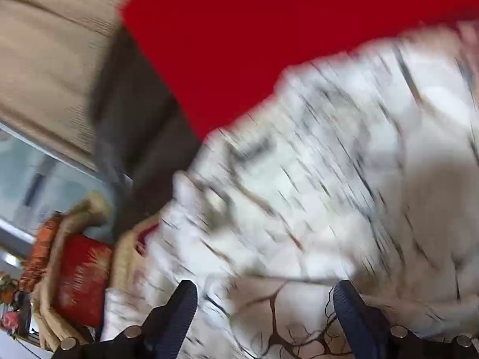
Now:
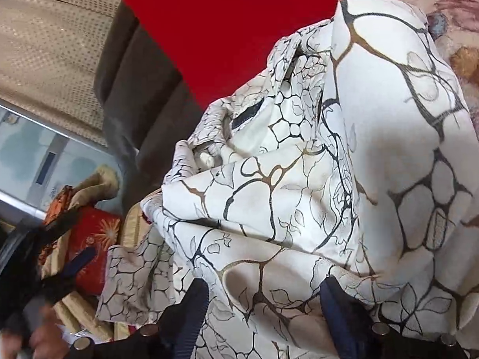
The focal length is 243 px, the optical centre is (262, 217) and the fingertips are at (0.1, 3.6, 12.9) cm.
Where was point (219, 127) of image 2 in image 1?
[225, 165]
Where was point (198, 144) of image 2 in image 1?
[203, 183]
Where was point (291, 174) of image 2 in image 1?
[318, 228]
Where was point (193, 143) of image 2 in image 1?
[198, 182]
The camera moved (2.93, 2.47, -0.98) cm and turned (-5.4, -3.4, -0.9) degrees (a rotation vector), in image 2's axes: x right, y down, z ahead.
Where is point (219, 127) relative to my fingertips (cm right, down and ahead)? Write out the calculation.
Match in image 1: (225, 165)
Lens distortion: small
Corrected for the turn = (225, 165) rotated by (5.4, 3.4, 0.9) degrees = (240, 140)
Disparity in x = 240 - 219 = 21 px
Pixels from centre = 240 - 262 = -22 px
Depth = (focal length × move right - pixels from centre × move ahead) / disparity = (243 × 2.93 - (-22) × (-0.98)) / 21 = (711.99 - 21.56) / 21 = 690.43 / 21 = 32.9 cm
Right of the camera ≈ -6.2 cm
Down from the camera ≈ -13.1 cm
From the fingertips = (right, down, depth) - fingertips = (-6.2, -13.1, 32.9) - (0.1, 3.6, 12.9) = (-6.3, -16.7, 20.0) cm
If I closed now, would that point be between the fingertips? no
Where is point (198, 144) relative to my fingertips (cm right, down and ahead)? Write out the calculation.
Match in image 1: (203, 183)
Lens distortion: too large to triangulate
Depth ≈ 31.8 cm
Right of the camera ≈ -9.0 cm
Down from the camera ≈ -10.2 cm
From the fingertips = (right, down, depth) - fingertips = (-9.0, -10.2, 31.8) - (0.1, 3.6, 12.9) = (-9.1, -13.8, 18.9) cm
If I closed now, would that point be between the fingertips? no
